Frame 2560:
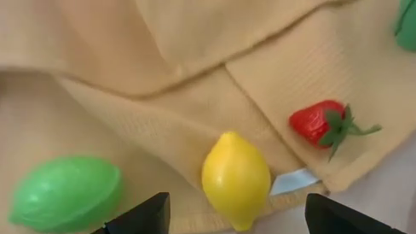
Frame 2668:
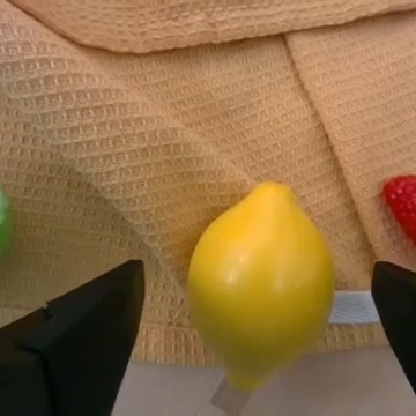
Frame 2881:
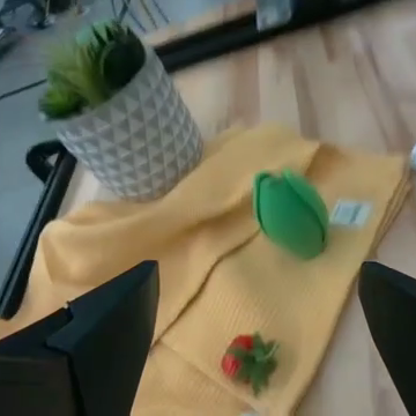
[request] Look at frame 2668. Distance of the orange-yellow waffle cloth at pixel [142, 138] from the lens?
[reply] roughly 10.8 cm
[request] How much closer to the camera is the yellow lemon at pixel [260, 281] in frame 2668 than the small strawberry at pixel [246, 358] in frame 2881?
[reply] 15.4 cm
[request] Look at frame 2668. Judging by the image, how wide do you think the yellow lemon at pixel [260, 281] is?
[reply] roughly 4.6 cm
